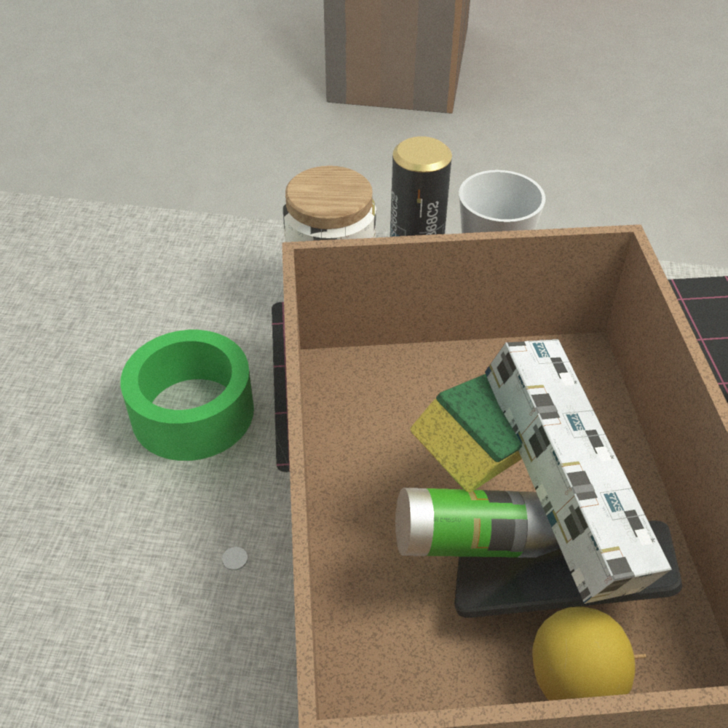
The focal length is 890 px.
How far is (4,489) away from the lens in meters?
0.70

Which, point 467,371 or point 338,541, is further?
point 467,371

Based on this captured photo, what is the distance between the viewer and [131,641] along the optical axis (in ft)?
2.02

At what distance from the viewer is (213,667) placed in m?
0.60

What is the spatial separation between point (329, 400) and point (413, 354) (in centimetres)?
9.3

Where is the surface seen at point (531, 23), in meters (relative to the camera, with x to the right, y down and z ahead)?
(0.516, -1.051, 2.743)

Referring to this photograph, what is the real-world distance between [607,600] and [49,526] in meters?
0.41

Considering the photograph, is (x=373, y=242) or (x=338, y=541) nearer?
(x=338, y=541)

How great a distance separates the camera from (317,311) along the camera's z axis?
772 mm

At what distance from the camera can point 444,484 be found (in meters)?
0.70

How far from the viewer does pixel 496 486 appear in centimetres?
70.2

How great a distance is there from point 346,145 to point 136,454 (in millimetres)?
1681

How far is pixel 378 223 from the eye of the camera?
81.06 inches

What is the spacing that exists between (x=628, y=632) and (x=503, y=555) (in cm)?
11.2

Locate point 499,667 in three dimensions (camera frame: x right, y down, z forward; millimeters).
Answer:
(91, 205, 601)

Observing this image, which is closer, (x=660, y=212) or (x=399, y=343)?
(x=399, y=343)

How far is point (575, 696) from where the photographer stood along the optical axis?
54.0cm
